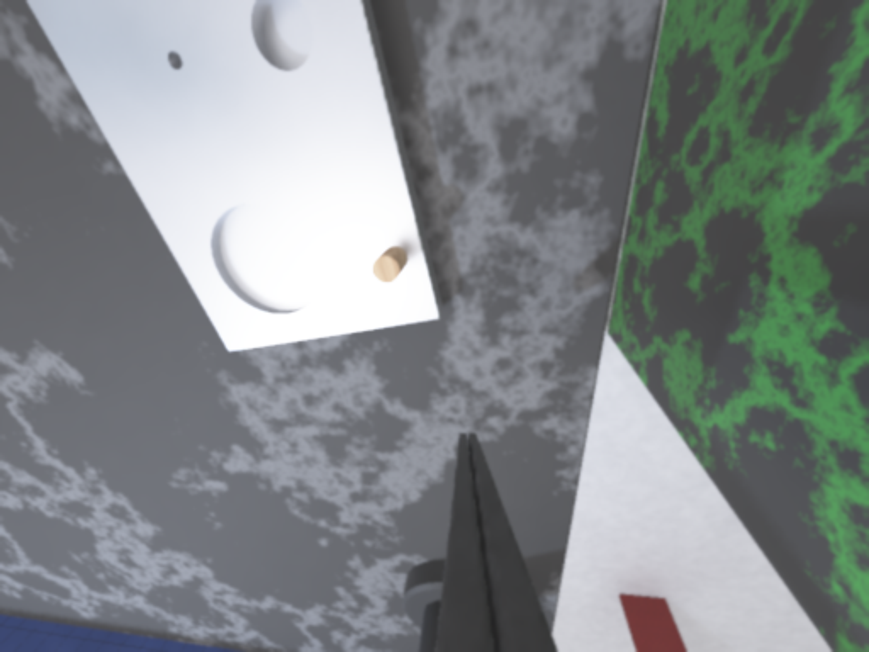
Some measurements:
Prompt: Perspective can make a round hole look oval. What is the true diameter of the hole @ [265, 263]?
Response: 5.3 centimetres

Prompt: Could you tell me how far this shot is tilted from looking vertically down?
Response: 28°

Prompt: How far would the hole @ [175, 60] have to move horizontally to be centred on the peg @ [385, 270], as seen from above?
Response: 10.6 centimetres

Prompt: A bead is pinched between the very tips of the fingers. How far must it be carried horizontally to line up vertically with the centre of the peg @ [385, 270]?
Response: 6.7 centimetres

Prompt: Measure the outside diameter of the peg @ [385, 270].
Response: 1.2 centimetres

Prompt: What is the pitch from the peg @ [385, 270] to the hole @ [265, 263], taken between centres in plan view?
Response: 6.2 centimetres

